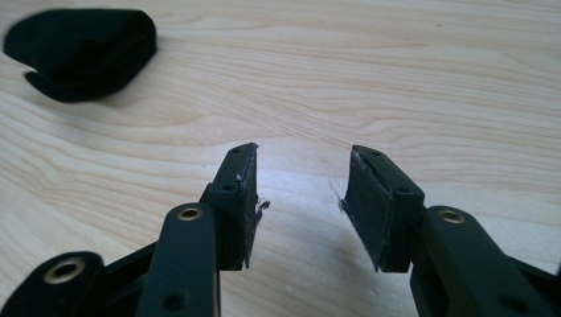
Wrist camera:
**Question:** Which is farther from the spot the photo was taken from, pixel (x=342, y=198) or pixel (x=164, y=178)? Tell me briefly.
**Answer:** Looks like pixel (x=164, y=178).

**Question:** Range to pixel (x=237, y=27)? Round it. Tell me briefly.
**Answer:** 23 centimeters or so.

**Question:** What distance separates pixel (x=303, y=270) from the camera? Round it. Tell me briefly.
**Answer:** Close to 12 centimeters.

**Question:** Report the depth value at pixel (x=314, y=161). Round it. Tell me briefly.
**Answer:** It's about 15 centimeters away.

